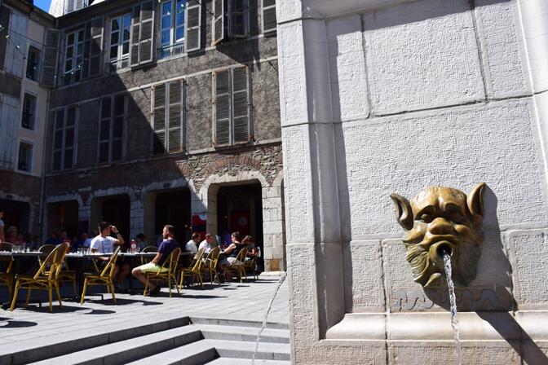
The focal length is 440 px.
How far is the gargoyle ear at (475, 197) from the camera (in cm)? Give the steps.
Edge pixels: (478, 183), (476, 216)
Physical size ≈ 17.0 cm
Size in the image = √((478 - 476)² + (216 - 183)²) = 33 px
Distance = focal length × physical size / size in the image = 440 × 17.0 / 33 = 226.7 cm
